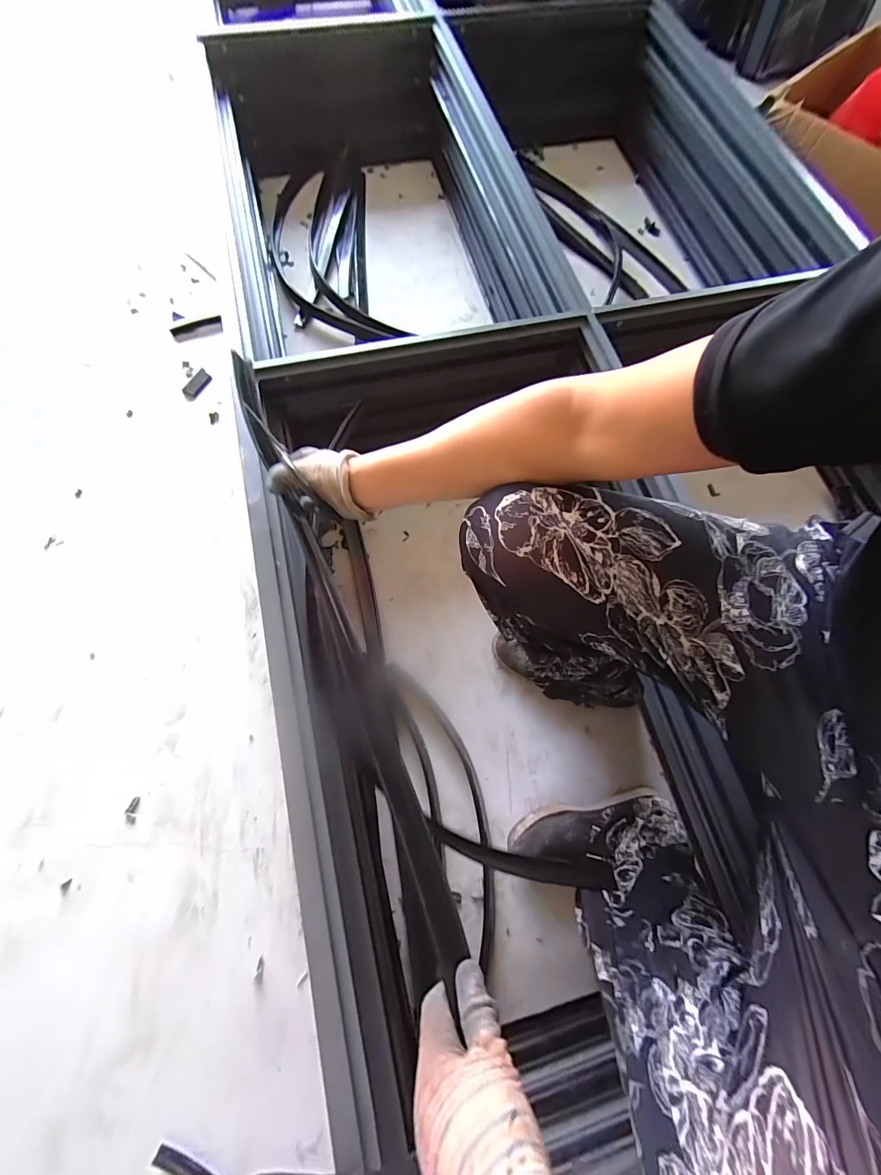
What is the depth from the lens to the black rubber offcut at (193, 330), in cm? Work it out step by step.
Edges: (171, 334), (222, 323)
Physical size parallel to the image plane ~ 12.3 cm
Apparent size = sqrt((222 - 171)**2 + (334 - 323)**2) = 52 px
Focal length ~ 400 px
Depth = focal length * physical size / apparent size = 400 * 12.3 / 52 = 94.6 cm
